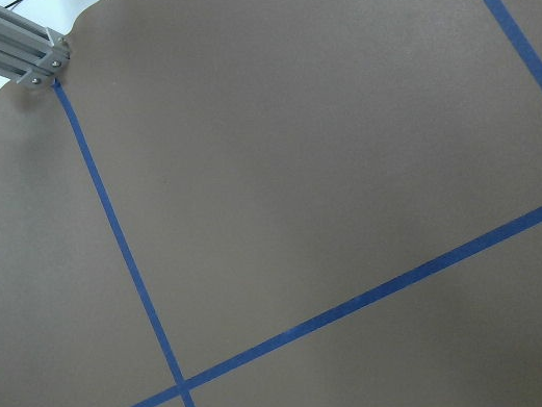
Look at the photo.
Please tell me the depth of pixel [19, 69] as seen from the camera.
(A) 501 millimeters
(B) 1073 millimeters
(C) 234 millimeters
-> (A) 501 millimeters
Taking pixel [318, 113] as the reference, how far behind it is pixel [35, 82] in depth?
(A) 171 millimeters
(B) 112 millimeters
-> (B) 112 millimeters
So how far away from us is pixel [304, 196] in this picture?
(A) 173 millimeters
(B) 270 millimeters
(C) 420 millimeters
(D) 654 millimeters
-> (C) 420 millimeters
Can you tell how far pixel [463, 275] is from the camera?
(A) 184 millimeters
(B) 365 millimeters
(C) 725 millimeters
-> (B) 365 millimeters
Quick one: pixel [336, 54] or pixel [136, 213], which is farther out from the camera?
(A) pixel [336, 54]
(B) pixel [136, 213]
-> (B) pixel [136, 213]
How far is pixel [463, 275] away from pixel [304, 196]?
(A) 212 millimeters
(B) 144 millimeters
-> (B) 144 millimeters
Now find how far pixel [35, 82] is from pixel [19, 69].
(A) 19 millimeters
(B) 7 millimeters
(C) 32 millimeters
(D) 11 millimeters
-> (C) 32 millimeters
